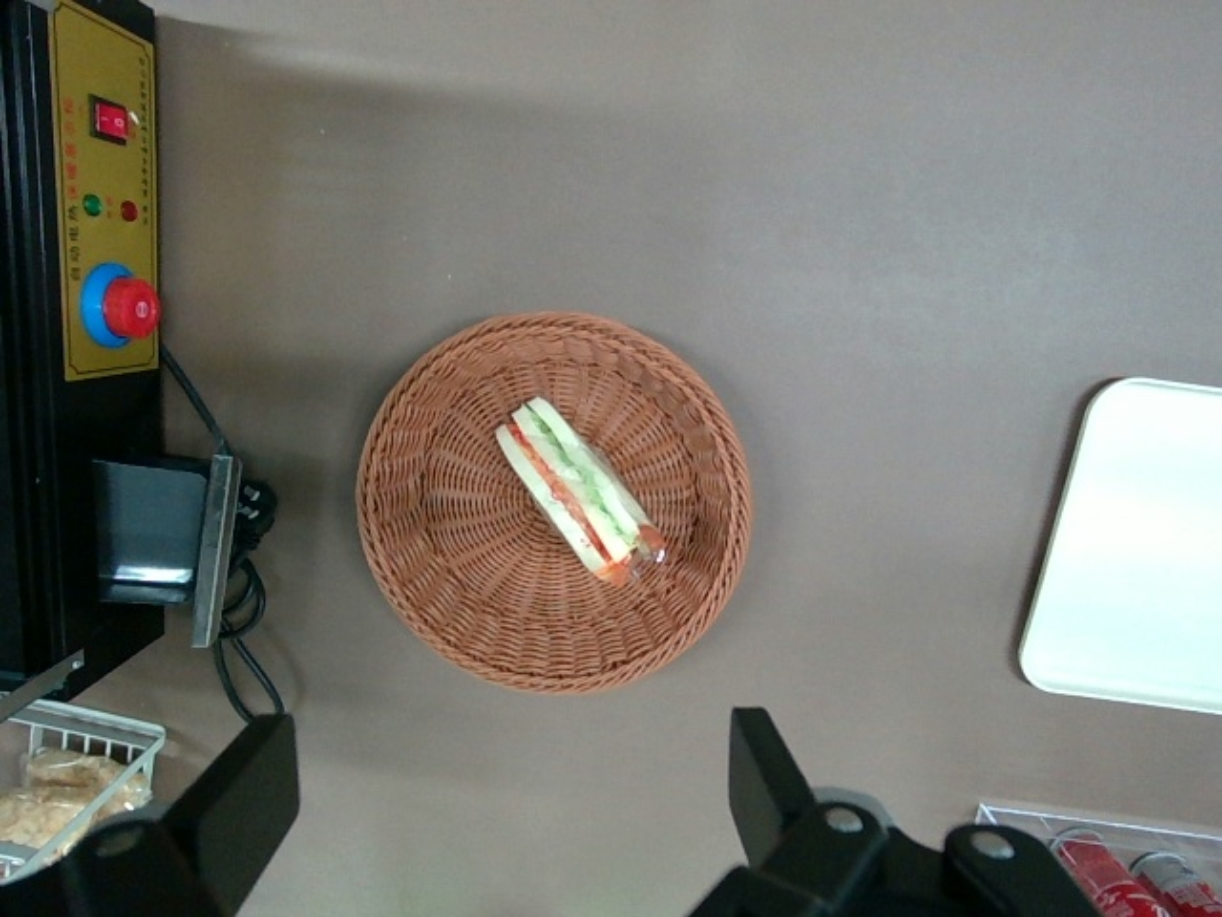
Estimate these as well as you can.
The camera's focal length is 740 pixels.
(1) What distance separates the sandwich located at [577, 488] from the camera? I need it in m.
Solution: 0.497 m
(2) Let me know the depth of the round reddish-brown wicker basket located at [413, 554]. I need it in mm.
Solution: 584 mm
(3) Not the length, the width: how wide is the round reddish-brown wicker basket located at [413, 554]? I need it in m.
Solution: 0.292 m
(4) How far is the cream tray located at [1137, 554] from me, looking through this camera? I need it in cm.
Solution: 59.0 cm
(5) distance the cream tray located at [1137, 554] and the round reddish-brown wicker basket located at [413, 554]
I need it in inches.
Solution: 22.8 in
